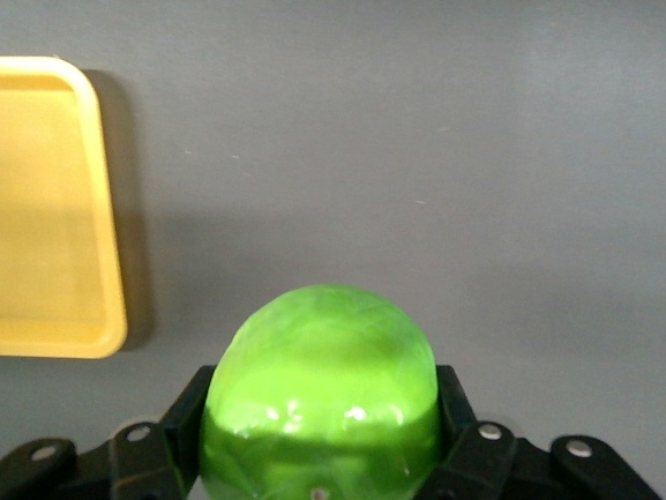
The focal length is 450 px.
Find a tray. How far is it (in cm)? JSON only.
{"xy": [47, 273], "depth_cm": 42.8}
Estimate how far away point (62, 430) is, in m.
0.477
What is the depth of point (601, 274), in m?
0.401
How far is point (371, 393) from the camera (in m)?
0.116
